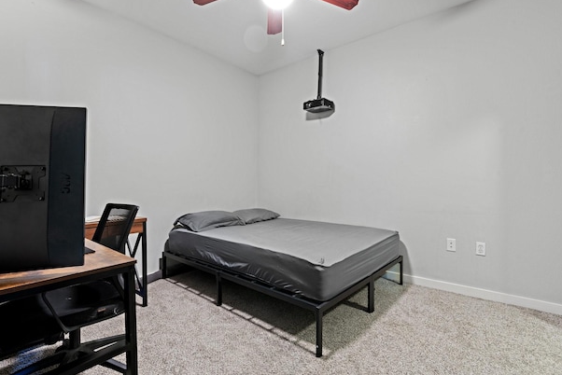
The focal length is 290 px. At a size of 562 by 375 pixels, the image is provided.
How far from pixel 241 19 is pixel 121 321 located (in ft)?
9.72

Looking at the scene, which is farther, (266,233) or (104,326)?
(266,233)

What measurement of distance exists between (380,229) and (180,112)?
266 cm

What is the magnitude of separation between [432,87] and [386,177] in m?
1.02

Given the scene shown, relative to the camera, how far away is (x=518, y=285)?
252 centimetres

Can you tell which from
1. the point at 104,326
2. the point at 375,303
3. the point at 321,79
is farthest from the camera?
the point at 321,79

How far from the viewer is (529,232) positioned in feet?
8.09

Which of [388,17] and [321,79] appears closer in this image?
[388,17]

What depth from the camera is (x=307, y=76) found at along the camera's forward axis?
151 inches

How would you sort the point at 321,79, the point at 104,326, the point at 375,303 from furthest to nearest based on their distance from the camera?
the point at 321,79
the point at 375,303
the point at 104,326

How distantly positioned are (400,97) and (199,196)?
263 centimetres

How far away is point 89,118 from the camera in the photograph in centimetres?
265

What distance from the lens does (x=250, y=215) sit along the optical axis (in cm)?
354

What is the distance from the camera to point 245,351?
72.9 inches

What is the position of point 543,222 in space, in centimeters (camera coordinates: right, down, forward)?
(217, 29, 241)

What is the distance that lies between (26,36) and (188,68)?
4.98ft

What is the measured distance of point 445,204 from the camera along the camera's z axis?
9.40 ft

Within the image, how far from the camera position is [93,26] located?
105 inches

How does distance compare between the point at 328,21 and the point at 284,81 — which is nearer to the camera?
the point at 328,21

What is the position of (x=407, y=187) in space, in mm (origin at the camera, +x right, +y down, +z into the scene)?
(1344, -6, 3085)

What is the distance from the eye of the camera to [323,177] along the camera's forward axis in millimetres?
3720

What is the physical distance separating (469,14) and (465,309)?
8.77 ft

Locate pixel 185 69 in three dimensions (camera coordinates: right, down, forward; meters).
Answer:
(-1.15, -1.42, 3.44)
